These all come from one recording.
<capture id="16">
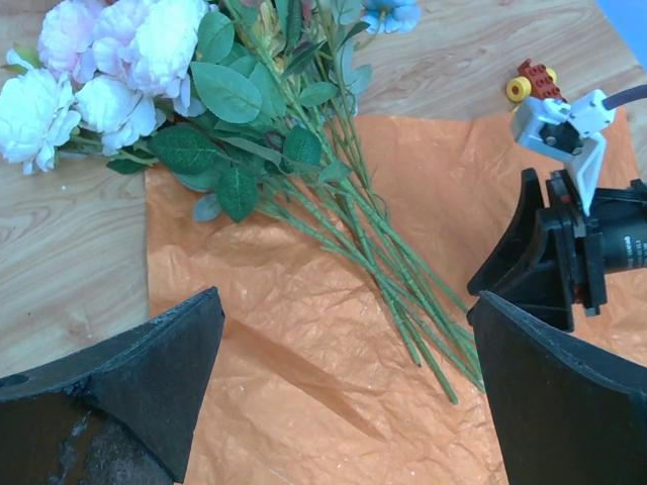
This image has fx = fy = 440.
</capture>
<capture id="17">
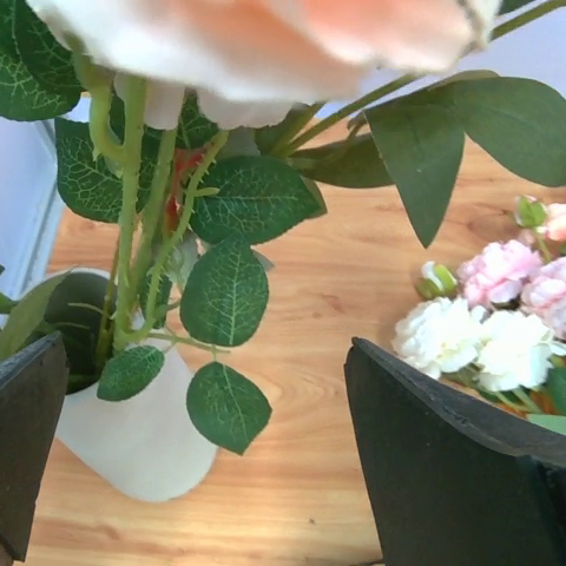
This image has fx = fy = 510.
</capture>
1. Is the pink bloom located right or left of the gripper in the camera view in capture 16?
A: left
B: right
A
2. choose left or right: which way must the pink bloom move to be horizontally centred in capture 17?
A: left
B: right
A
